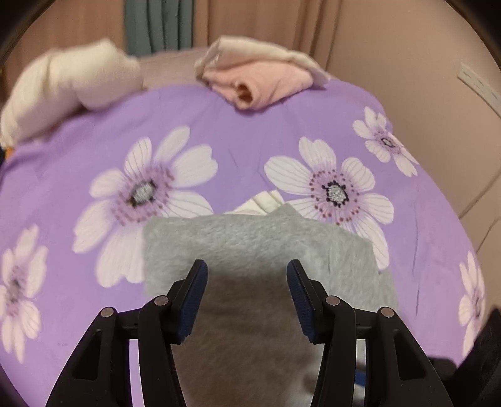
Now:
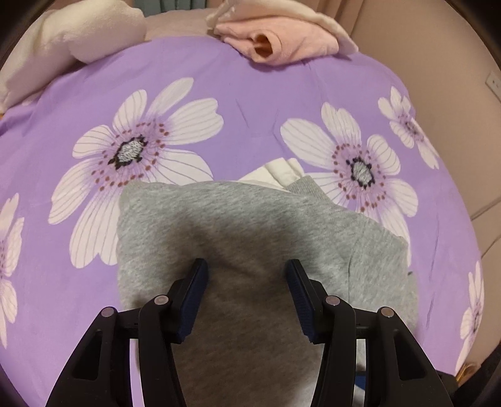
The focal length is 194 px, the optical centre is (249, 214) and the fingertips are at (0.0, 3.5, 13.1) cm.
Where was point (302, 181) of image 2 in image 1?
[283, 208]
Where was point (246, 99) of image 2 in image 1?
[234, 144]
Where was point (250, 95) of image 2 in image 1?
[238, 139]
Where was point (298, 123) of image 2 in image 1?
[278, 160]
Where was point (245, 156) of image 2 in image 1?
[237, 192]
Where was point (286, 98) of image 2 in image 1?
[267, 139]
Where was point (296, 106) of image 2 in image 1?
[276, 145]
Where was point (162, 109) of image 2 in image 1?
[166, 157]
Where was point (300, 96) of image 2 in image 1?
[279, 134]
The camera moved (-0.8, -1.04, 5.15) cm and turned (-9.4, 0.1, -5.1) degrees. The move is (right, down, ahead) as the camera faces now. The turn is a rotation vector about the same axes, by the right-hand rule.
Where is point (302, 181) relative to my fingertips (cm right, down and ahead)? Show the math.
Same point in image 1: (283, 208)
Lens distortion: too large to triangulate
Depth by eye ≈ 14.7 cm
Right of the camera ≈ 4.2 cm
Down from the camera ≈ -2.6 cm
From the fingertips = (right, down, depth) - fingertips = (4.2, -2.6, 14.7) - (0.0, 3.5, 13.1) = (4.2, -6.1, 1.6) cm
Between the fingers? no
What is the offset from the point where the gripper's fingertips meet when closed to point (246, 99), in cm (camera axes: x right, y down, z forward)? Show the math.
Same point in image 1: (234, 144)
Lens distortion: too large to triangulate
Depth by eye ≈ 22.8 cm
Right of the camera ≈ -0.5 cm
Down from the camera ≈ -15.6 cm
From the fingertips = (right, down, depth) - fingertips = (-0.5, -15.6, 22.8) - (0.0, 3.5, 13.1) = (-0.5, -19.1, 9.7) cm
Between the fingers? no
